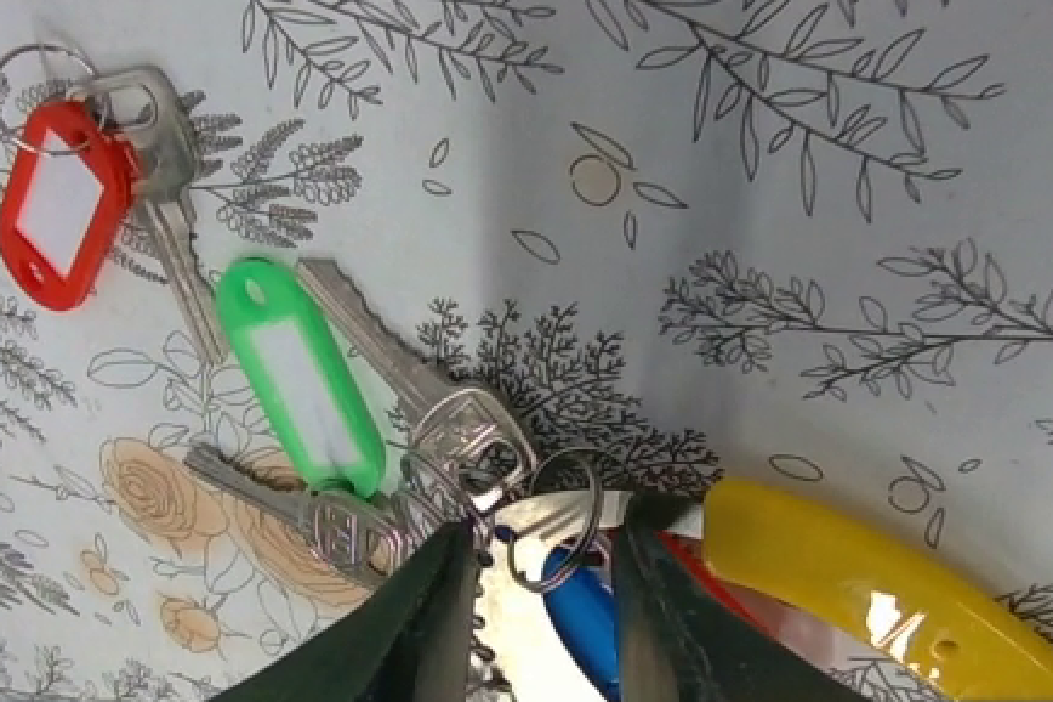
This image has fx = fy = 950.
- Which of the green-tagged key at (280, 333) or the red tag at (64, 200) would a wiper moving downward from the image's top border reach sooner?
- The red tag.
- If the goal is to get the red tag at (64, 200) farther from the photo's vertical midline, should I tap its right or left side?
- Right.
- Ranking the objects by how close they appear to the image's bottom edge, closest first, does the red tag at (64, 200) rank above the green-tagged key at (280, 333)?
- No.
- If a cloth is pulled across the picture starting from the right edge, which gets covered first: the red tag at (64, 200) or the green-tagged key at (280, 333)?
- The green-tagged key.
